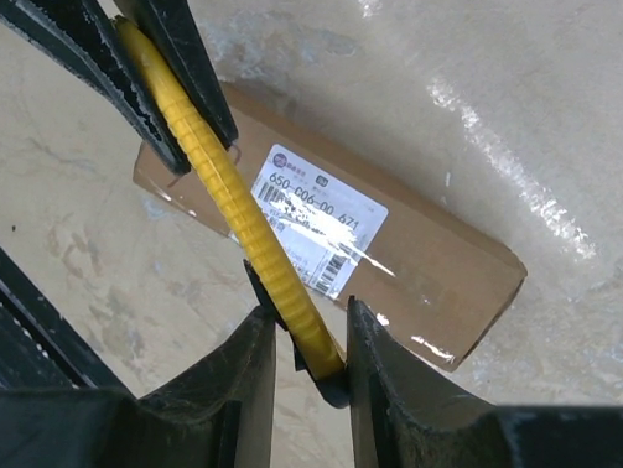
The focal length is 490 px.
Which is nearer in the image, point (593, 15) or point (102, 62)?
point (102, 62)

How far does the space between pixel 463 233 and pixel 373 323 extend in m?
0.174

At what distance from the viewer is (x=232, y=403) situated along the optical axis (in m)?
0.071

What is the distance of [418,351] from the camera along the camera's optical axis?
0.282 meters

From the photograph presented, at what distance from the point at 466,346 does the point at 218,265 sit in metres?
0.198

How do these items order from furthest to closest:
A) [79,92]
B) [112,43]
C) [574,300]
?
[79,92], [574,300], [112,43]

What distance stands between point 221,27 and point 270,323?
0.281 metres

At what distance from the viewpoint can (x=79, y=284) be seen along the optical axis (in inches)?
16.49

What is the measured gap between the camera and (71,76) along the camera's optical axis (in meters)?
0.382

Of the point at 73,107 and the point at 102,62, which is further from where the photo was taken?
the point at 73,107

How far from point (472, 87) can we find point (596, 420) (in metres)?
0.310

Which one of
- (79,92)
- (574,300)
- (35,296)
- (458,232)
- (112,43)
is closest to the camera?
(112,43)

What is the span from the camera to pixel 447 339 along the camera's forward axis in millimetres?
275

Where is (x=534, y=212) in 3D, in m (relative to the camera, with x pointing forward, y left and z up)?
(0.317, -0.146, 0.014)

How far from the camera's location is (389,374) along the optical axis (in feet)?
0.281

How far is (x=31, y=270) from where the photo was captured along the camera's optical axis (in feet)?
1.406

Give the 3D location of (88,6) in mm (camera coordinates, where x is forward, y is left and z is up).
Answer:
(102, 46, 47)

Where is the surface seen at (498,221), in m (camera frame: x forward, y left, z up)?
(0.324, -0.125, 0.009)

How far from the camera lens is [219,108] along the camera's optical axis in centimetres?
12.8

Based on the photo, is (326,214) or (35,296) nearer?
(326,214)

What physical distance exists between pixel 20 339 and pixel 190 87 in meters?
0.423

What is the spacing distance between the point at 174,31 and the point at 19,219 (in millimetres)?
381

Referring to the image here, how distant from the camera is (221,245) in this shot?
14.88 inches
